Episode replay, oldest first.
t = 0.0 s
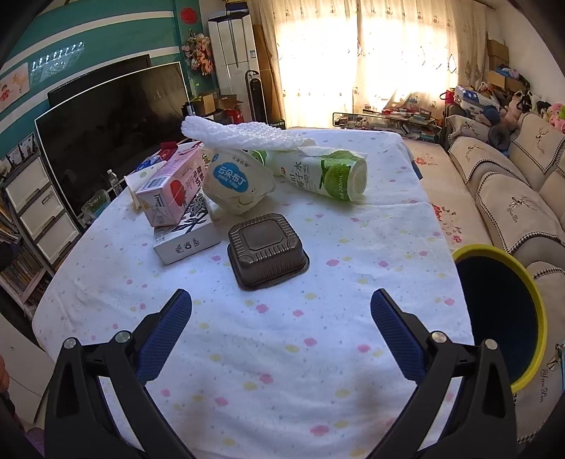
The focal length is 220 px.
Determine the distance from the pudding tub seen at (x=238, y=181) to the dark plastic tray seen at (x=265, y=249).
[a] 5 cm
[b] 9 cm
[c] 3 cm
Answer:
b
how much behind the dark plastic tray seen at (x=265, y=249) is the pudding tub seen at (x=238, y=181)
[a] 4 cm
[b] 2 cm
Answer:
a
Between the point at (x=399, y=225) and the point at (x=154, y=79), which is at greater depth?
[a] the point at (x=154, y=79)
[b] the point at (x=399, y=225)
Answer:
a
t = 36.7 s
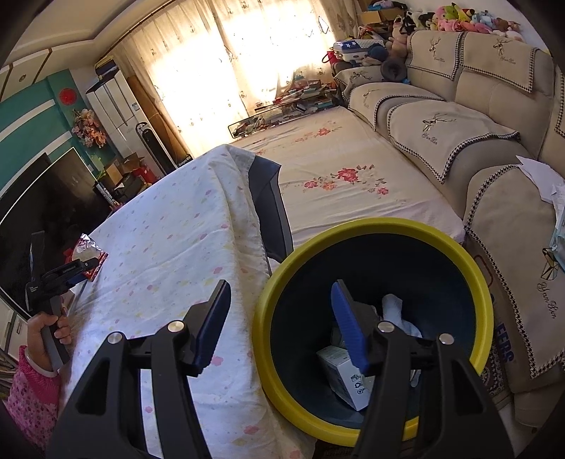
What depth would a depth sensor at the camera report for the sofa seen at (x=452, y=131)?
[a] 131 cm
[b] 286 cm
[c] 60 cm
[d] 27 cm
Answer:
c
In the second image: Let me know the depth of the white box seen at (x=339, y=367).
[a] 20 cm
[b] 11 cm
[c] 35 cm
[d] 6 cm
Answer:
a
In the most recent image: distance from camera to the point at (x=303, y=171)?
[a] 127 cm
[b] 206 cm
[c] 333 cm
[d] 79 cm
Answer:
a
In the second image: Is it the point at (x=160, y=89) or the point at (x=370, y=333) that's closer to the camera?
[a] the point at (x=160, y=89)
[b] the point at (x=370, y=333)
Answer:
b
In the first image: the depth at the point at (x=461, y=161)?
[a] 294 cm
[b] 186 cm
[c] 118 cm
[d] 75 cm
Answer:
c
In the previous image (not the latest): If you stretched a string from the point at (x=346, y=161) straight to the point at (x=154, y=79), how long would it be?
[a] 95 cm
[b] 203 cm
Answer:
b
